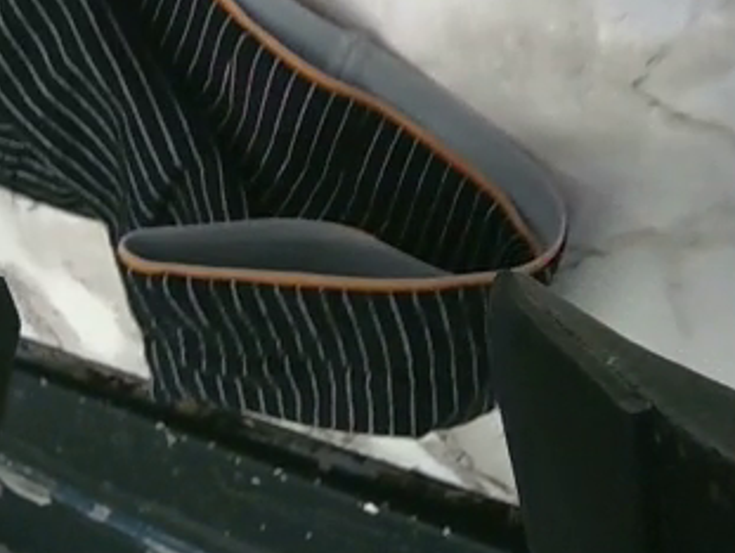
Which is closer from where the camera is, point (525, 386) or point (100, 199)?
point (525, 386)

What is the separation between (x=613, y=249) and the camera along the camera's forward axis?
0.682 feet

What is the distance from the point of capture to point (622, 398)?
0.093m

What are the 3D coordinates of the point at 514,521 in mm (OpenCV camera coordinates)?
(40, 67, 269)

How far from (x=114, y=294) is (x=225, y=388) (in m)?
0.130

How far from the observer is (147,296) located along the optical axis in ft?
0.609

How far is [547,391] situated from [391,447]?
0.556 ft

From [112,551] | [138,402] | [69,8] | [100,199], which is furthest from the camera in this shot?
[112,551]

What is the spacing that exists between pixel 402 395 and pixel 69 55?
112 mm

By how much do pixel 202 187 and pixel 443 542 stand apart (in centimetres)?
13.5

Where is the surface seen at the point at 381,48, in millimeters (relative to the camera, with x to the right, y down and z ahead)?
(3, -53, 214)

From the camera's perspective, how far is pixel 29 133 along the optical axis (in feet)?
0.786

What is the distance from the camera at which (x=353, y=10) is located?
8.38 inches

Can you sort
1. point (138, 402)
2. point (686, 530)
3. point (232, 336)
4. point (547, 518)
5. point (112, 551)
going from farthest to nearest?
point (112, 551), point (138, 402), point (232, 336), point (547, 518), point (686, 530)

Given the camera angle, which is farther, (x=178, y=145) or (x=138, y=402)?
(x=138, y=402)

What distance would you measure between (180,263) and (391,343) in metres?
0.045

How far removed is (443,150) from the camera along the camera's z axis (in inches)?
8.12

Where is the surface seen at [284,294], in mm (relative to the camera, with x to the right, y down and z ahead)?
(-16, 3, 181)

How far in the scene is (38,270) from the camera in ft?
1.127

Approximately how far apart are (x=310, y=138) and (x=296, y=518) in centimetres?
15.9

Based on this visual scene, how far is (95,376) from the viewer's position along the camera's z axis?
364 mm

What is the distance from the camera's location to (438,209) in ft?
0.699

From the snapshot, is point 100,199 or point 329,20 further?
point 100,199
